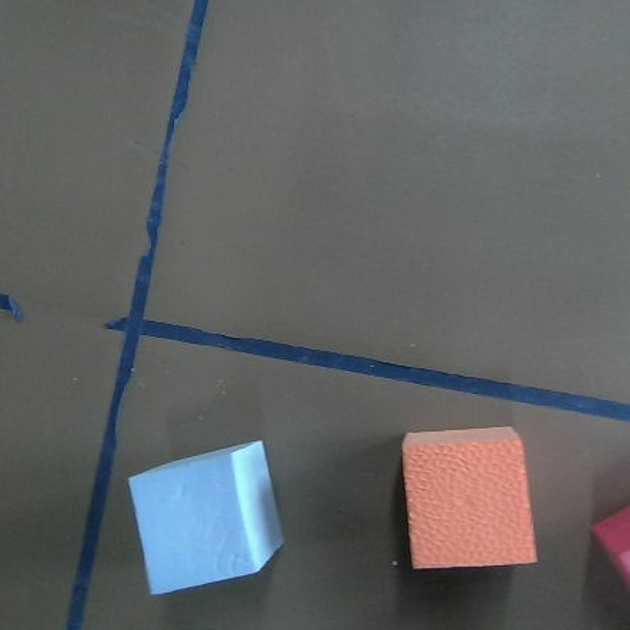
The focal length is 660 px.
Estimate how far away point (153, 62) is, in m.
0.443
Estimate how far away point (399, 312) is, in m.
0.403
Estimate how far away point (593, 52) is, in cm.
40.5
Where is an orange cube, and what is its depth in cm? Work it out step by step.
Location: (466, 492)
Edge pixels: (407, 502), (528, 493)
Apparent span = √((528 − 407)² + (502 − 493)²) = 121 px
Actual span ≈ 5.9 cm
Distance from the camera = focal length × actual span ÷ apparent span = 660 × 5.9 ÷ 121 = 32.2 cm
